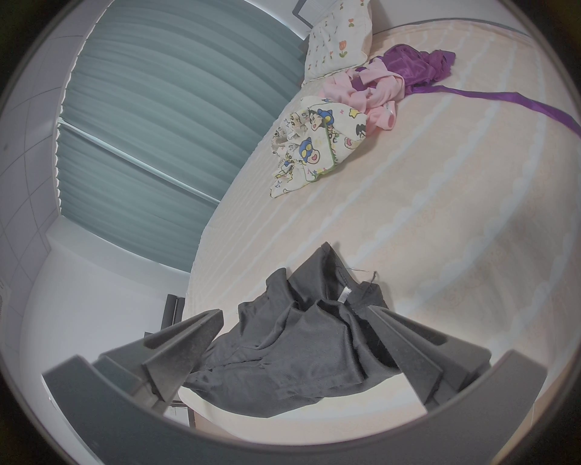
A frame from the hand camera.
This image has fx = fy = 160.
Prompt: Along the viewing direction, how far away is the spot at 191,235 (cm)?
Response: ~188.6 centimetres.

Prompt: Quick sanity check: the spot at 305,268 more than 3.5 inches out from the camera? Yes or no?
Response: Yes.

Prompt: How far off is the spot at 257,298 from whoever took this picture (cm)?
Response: ~28.1 centimetres.

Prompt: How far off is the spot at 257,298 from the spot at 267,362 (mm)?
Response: ~116 millimetres.

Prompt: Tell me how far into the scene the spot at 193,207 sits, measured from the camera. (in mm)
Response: ~1645 millimetres.

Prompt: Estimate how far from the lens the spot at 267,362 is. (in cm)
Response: ~18.8 centimetres.

